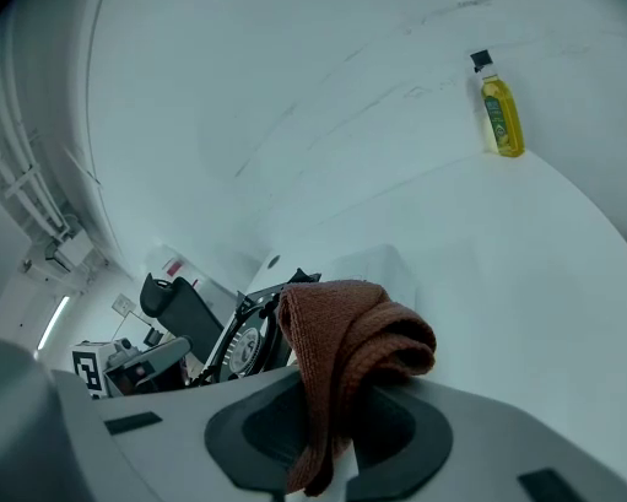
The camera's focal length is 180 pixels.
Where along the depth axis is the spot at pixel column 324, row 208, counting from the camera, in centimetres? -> 59.4 centimetres
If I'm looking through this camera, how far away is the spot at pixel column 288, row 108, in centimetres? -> 41.4 centimetres
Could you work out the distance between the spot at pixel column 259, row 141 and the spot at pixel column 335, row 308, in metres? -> 0.567 metres
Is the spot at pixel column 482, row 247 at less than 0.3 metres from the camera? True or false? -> True
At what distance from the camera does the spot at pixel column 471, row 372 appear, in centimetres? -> 10.9 centimetres
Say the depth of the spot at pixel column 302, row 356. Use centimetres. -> 7.8 centimetres
